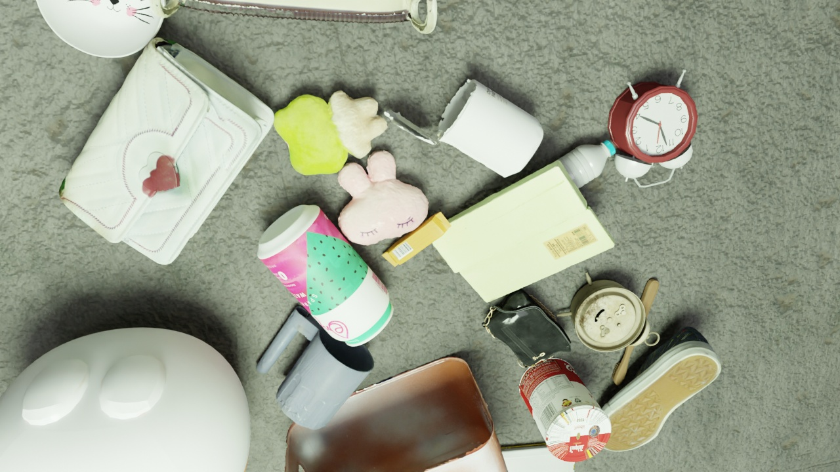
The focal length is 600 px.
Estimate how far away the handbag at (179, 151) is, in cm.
62.0
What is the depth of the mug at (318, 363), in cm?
76.3
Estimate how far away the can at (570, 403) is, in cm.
81.7
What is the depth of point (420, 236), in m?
0.722
